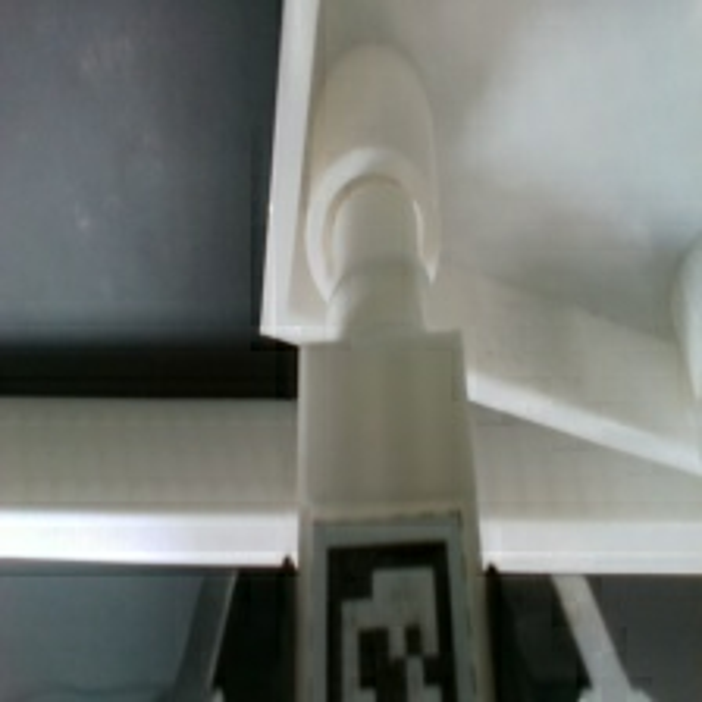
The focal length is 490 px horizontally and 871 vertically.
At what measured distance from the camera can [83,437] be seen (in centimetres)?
19.5

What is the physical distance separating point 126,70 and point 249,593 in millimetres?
98

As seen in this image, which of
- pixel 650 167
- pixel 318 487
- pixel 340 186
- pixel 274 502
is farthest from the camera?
pixel 274 502

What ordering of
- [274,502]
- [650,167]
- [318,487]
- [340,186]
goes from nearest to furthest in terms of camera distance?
1. [318,487]
2. [340,186]
3. [650,167]
4. [274,502]

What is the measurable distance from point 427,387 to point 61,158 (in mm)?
130

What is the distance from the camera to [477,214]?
14.9 cm

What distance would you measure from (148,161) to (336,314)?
0.291 feet

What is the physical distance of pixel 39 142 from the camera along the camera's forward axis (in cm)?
14.9

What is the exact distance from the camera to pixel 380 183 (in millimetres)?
100

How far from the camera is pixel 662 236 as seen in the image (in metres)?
0.150

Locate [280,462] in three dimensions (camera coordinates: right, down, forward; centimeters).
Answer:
(-2.8, 2.5, 18.6)

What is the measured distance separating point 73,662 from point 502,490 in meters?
0.293

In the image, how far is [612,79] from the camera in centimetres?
12.9

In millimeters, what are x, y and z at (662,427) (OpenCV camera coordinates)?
(93, 14, 150)

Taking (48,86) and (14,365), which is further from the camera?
(14,365)

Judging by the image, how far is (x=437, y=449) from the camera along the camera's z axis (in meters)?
0.077

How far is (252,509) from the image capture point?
0.591 ft

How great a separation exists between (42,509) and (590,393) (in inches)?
7.55

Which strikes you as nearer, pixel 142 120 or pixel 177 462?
pixel 142 120

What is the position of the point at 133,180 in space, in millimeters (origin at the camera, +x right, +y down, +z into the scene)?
(-69, -29, 154)

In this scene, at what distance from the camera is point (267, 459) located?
18.7 centimetres

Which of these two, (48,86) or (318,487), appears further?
(48,86)

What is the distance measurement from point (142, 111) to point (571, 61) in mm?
118
